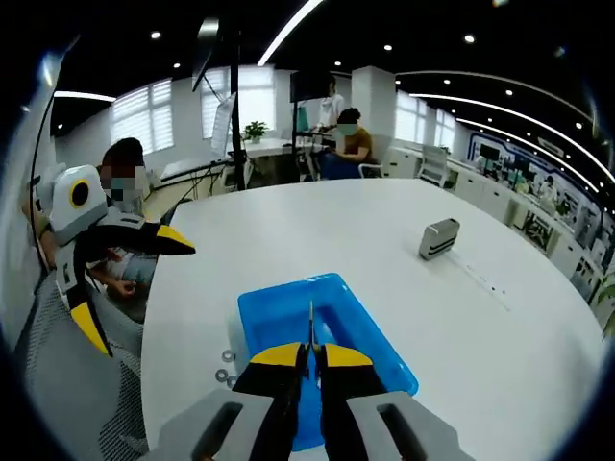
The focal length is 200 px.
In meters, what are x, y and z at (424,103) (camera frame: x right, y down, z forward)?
(3.113, -3.869, 3.869)

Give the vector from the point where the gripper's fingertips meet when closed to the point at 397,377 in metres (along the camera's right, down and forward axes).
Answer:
(0.074, 0.058, 0.015)

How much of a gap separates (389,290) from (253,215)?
1.188 feet

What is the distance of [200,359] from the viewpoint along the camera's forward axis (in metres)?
0.18

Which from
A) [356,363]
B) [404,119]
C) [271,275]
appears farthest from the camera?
[404,119]

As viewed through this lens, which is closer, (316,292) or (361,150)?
(316,292)

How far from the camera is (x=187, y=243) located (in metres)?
0.18

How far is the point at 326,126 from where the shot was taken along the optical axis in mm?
2093

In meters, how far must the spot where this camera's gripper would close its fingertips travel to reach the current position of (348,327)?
0.11

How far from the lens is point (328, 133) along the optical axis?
2.00m

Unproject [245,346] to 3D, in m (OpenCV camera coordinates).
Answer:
(-0.076, 0.119, 0.208)

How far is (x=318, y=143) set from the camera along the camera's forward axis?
2.08 m

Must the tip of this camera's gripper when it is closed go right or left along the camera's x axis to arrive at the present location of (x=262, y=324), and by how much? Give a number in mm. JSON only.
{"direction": "left", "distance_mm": 61}

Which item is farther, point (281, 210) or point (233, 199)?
point (233, 199)

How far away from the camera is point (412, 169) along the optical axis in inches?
101.15

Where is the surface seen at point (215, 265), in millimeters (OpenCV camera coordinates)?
(-165, 37, 326)

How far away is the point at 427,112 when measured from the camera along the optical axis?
403.3 centimetres

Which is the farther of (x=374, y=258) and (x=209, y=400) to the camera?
(x=374, y=258)

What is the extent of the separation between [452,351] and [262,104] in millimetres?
4450

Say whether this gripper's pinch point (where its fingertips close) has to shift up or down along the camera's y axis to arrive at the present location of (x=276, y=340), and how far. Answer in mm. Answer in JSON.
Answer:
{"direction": "down", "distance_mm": 50}

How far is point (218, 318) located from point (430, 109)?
6483 millimetres

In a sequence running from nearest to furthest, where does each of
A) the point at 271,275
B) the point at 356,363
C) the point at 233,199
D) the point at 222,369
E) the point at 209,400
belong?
1. the point at 209,400
2. the point at 356,363
3. the point at 222,369
4. the point at 271,275
5. the point at 233,199

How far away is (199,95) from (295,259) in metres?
4.42

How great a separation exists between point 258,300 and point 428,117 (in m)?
6.28

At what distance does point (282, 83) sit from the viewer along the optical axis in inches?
124.91

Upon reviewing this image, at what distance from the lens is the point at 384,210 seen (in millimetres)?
547

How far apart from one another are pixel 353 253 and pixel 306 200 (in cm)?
27.5
